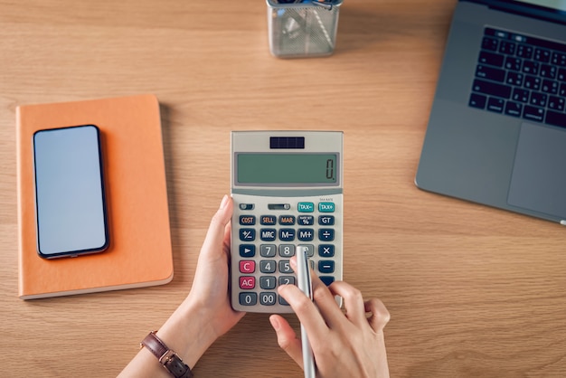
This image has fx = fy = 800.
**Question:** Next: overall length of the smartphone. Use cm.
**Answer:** about 13.2 cm

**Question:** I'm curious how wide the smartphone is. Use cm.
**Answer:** about 7.1 cm

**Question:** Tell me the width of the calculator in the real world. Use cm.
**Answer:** about 10.9 cm

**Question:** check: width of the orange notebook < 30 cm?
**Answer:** yes

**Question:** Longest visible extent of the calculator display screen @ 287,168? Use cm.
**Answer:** about 10.2 cm

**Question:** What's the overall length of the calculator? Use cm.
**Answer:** about 18.2 cm

